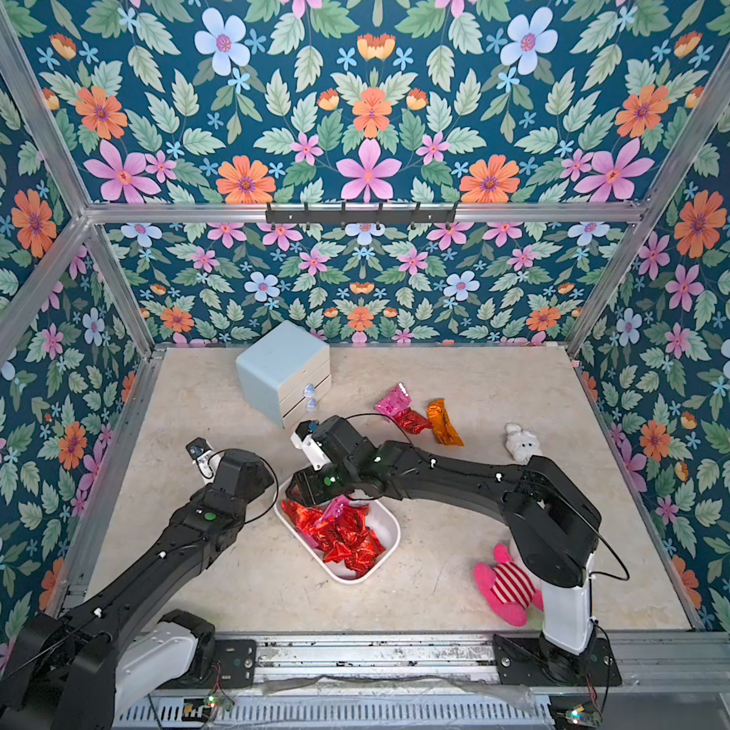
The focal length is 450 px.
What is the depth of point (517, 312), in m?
1.18
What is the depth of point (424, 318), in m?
1.20
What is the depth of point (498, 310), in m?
1.18
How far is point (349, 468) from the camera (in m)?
0.69
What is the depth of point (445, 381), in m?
1.16
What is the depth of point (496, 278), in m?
1.11
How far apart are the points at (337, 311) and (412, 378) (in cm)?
26.3
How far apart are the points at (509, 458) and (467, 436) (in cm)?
10.2
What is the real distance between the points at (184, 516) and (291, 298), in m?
0.68
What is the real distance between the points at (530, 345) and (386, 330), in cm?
40.8
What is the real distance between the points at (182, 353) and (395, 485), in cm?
80.6
